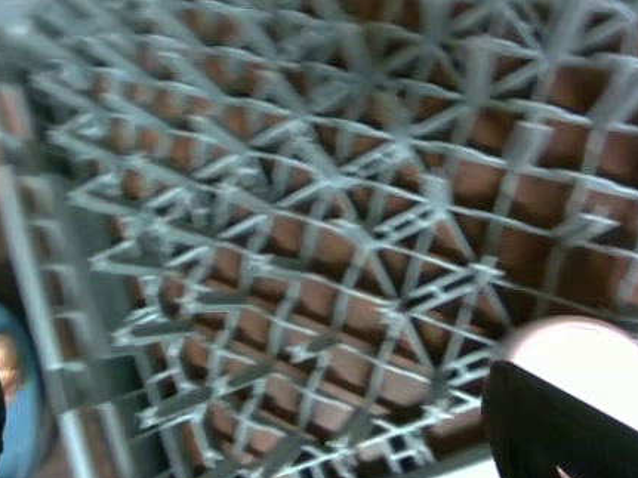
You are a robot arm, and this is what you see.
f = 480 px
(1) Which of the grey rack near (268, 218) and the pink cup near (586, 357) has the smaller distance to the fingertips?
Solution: The pink cup.
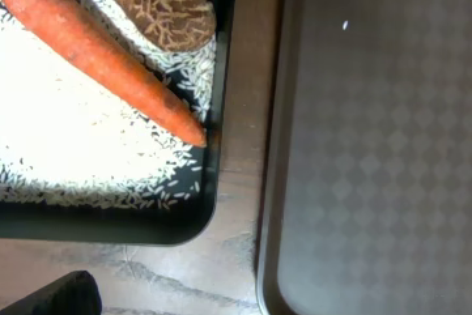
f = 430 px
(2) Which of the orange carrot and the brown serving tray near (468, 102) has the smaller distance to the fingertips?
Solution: The orange carrot.
